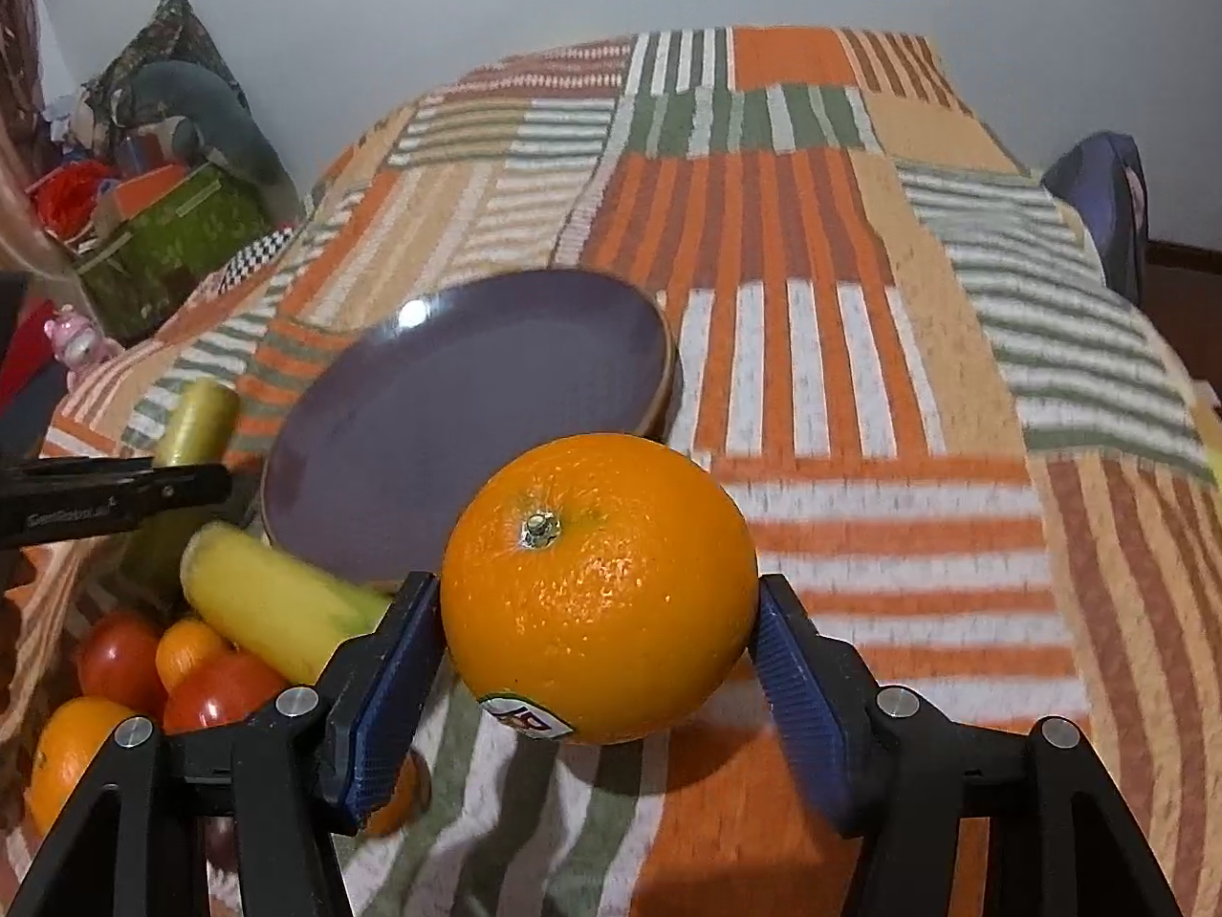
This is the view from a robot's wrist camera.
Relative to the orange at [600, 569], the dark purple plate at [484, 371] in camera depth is farther.
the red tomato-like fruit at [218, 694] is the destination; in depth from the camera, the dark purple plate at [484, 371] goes closer
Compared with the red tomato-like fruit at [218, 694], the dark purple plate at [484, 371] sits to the right in the photo.
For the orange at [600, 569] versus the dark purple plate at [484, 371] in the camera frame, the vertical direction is down.
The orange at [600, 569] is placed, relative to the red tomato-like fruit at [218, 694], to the right in this shot.
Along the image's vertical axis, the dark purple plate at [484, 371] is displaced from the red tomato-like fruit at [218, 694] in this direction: up.
